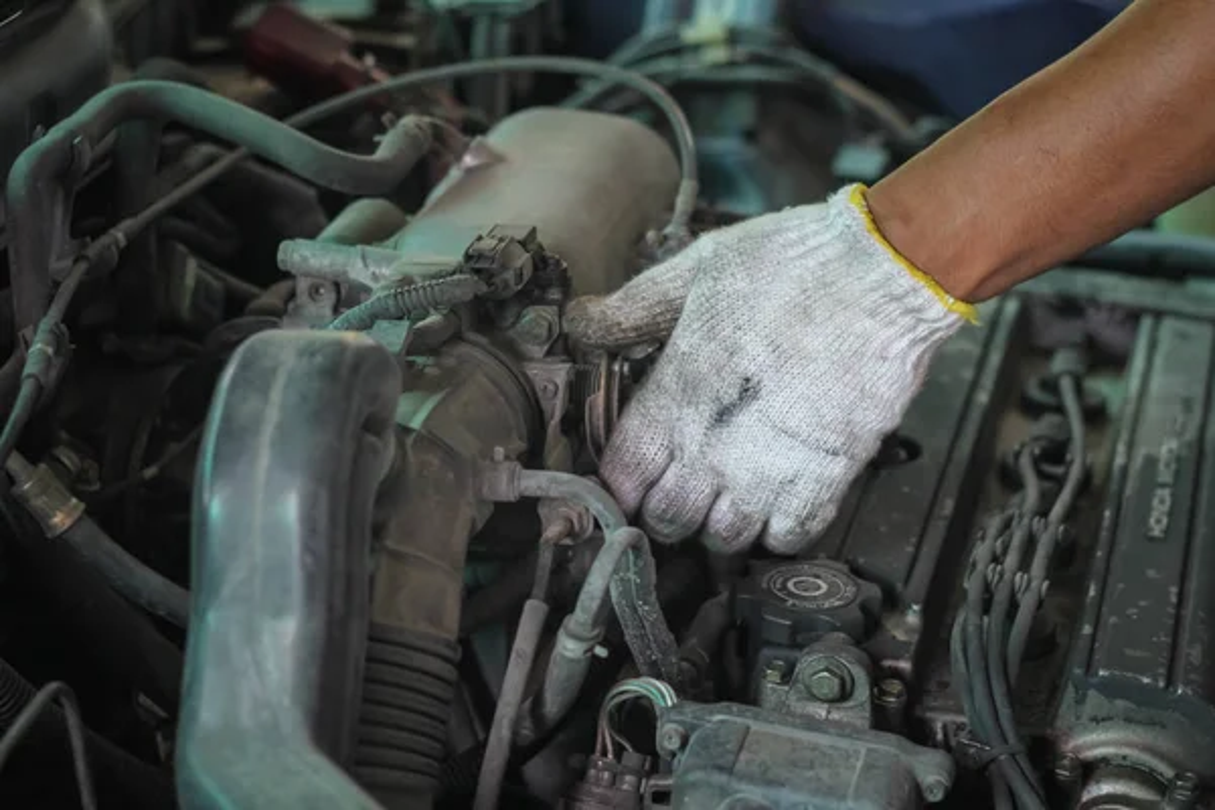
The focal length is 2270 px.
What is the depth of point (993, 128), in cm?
98.5
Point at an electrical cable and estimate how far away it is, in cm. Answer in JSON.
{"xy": [991, 628], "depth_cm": 97.2}
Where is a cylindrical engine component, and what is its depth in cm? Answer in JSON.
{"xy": [555, 193], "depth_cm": 113.5}
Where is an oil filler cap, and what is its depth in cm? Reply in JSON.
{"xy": [806, 602], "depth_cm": 98.1}
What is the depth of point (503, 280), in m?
0.977
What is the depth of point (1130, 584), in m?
1.025
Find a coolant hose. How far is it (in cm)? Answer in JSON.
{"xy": [592, 602], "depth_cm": 88.7}
